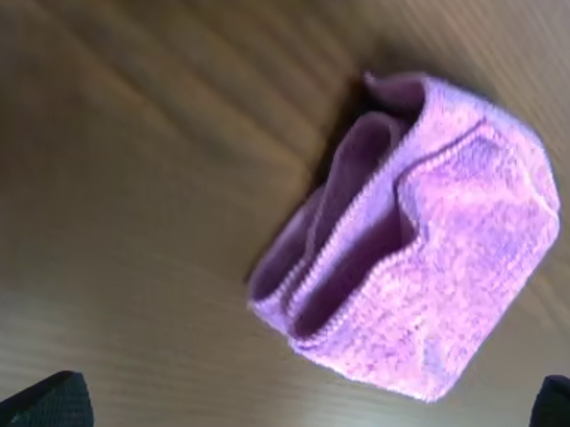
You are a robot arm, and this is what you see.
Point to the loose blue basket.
I can't answer that: there isn't a loose blue basket in the photo.

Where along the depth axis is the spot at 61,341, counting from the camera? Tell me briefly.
Maybe 0.160 m.

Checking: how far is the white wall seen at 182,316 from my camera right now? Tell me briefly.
I don't see the white wall anywhere in the frame.

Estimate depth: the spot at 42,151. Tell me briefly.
Close to 0.143 m.

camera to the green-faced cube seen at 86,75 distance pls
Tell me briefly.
This image doesn't seem to have a green-faced cube in it.

